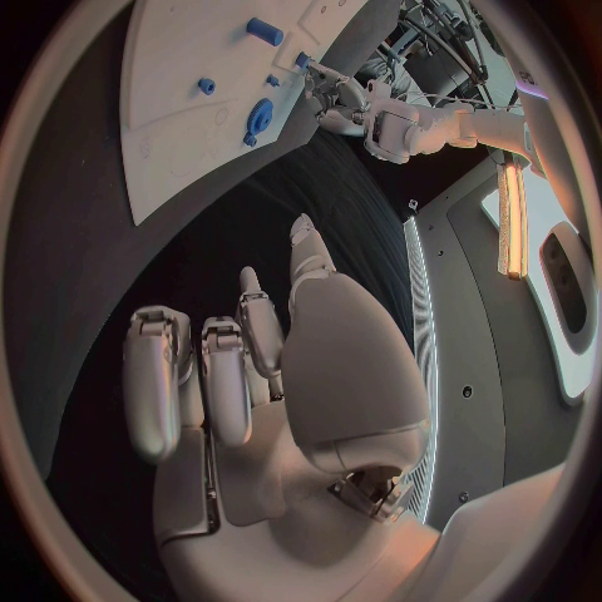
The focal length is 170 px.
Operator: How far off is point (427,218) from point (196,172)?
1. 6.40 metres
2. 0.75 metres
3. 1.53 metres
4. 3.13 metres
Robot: 4
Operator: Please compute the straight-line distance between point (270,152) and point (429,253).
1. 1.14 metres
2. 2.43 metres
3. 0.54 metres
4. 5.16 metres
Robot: 2
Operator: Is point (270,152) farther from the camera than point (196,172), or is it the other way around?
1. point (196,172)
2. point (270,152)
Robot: 2
